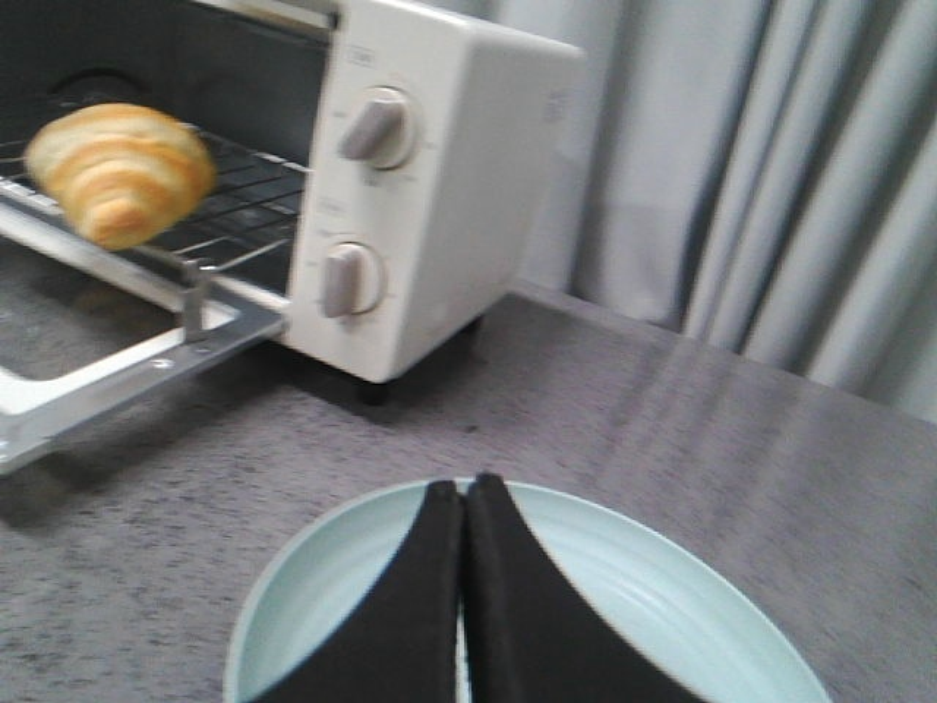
Camera-frame coordinates of the bread (x right, y down, z forward), in meters?
-0.160, -0.077, 0.332
